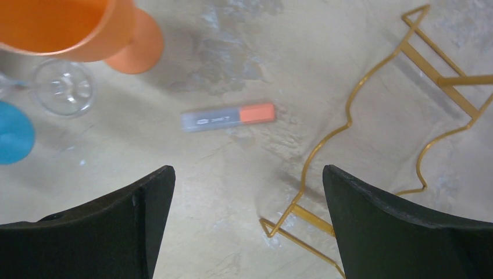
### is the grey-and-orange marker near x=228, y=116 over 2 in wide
Nope

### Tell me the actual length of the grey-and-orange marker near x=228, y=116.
Approximately 4.6 in

